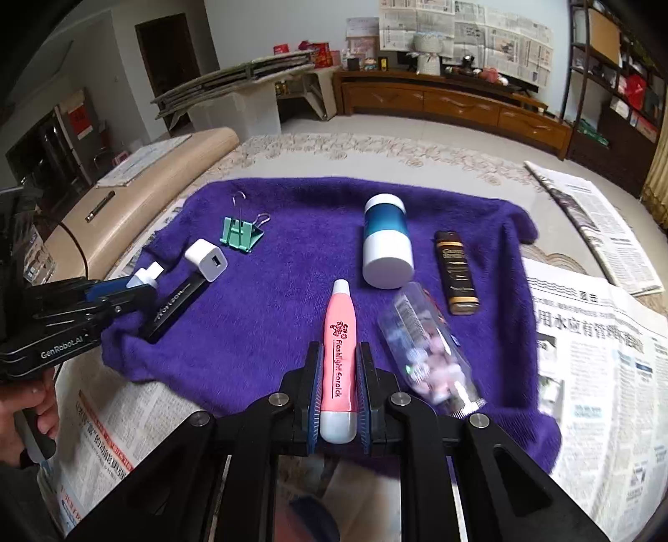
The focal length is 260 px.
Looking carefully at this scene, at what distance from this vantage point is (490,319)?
0.162 meters

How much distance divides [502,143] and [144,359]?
2.005 meters

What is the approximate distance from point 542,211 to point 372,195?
22.8 cm

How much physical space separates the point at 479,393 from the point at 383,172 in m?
0.281

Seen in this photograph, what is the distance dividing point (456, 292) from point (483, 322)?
0.030 metres

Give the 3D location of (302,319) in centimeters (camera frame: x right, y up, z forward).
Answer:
(-2.6, -2.5, 18.2)

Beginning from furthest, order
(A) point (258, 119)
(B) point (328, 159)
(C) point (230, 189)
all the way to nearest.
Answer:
(A) point (258, 119), (B) point (328, 159), (C) point (230, 189)

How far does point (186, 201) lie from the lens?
9.96 inches

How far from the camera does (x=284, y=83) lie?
1.534m

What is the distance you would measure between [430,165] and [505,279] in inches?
8.66

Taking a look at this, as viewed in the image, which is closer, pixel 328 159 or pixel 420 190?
pixel 420 190

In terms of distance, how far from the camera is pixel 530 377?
0.107m

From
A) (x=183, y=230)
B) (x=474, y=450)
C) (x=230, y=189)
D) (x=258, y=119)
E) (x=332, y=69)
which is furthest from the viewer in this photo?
(x=332, y=69)

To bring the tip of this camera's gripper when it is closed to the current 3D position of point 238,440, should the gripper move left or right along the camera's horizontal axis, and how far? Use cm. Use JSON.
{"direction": "left", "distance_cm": 2.7}

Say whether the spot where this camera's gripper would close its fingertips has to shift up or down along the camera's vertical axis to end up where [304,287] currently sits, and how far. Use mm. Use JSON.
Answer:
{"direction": "up", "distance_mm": 35}

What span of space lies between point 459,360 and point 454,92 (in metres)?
1.933

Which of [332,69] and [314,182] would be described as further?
[332,69]

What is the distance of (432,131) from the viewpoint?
1.411m

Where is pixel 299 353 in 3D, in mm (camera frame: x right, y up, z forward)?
(-26, -45, 166)

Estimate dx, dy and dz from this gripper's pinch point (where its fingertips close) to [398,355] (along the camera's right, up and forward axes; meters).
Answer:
(0.034, -0.005, 0.016)

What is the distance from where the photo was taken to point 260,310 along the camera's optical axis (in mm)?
189

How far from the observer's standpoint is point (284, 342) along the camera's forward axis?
17.2 centimetres

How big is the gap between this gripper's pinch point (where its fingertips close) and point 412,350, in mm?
39

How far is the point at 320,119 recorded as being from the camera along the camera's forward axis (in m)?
1.720

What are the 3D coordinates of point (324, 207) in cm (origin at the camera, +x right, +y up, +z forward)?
(-1.4, 7.8, 24.8)

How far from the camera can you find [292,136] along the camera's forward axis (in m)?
0.428
